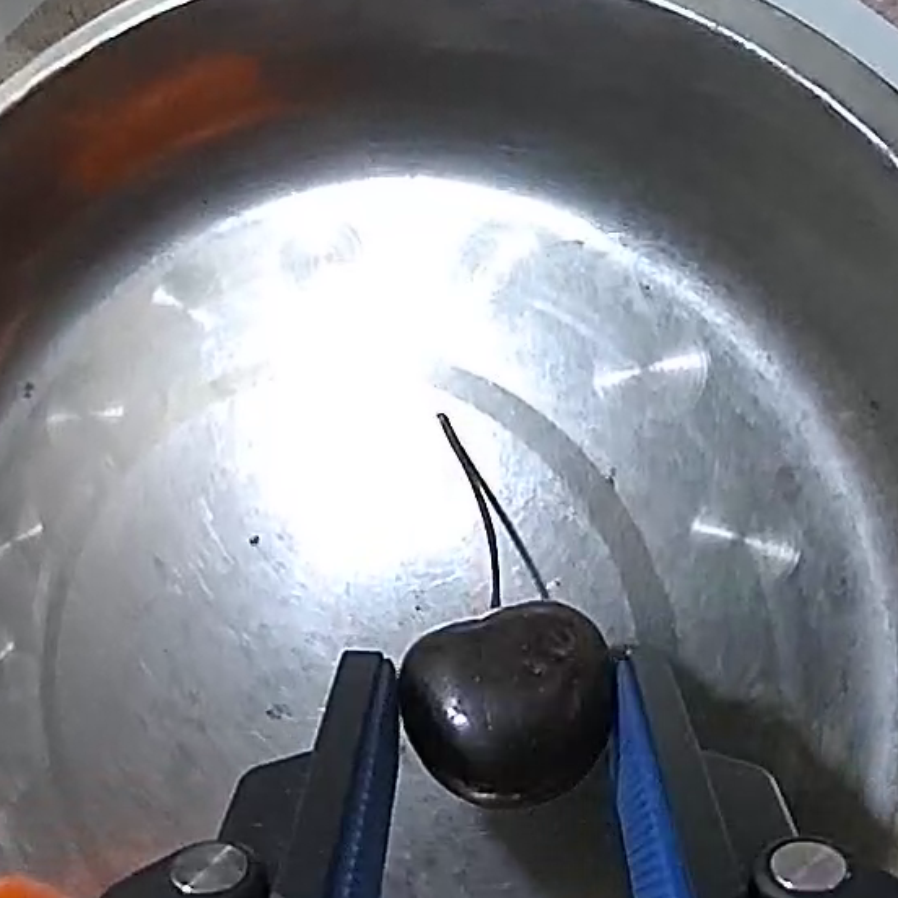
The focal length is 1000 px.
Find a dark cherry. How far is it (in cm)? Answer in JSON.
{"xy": [510, 708], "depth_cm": 11.6}
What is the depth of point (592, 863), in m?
0.136
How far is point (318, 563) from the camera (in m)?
0.159
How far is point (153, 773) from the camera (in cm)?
15.9
